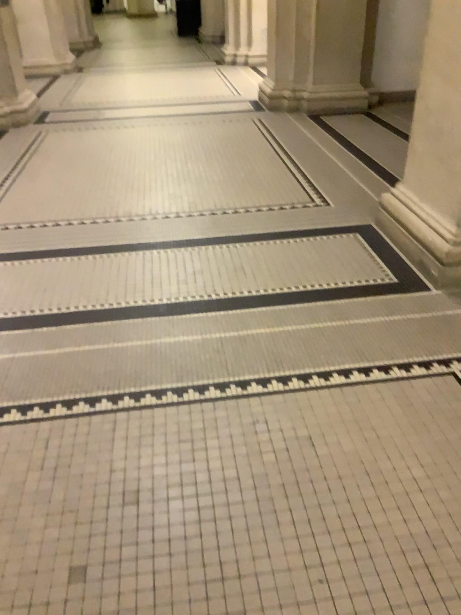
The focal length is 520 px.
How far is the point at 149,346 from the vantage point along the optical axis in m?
2.18

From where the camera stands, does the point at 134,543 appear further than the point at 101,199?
No

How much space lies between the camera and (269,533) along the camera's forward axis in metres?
1.42

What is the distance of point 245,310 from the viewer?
2393mm

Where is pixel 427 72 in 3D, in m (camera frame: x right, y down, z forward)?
(0.99, -1.14, 2.57)

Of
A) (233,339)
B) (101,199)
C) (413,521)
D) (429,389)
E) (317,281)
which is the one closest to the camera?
(413,521)

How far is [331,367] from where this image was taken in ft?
6.59

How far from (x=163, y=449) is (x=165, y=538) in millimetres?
323

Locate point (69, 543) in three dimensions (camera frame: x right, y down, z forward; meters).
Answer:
(-0.44, 0.66, 1.41)

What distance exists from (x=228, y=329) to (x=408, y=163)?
140 centimetres

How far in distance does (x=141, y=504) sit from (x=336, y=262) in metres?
1.72

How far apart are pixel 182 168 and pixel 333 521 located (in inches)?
134

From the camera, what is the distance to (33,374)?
2035 mm

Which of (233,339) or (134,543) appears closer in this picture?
(134,543)

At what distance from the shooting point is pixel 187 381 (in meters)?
1.97

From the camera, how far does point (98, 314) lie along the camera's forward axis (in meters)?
2.40

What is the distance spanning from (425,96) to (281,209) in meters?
1.15

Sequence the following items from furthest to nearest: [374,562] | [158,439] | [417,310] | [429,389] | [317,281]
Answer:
[317,281] > [417,310] > [429,389] > [158,439] > [374,562]

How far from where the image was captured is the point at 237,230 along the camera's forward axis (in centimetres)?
317

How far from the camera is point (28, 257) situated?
2938mm

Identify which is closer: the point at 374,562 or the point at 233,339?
the point at 374,562

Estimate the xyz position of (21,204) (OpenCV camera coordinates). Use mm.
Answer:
(-1483, -689, 3676)

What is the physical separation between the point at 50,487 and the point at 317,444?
845mm
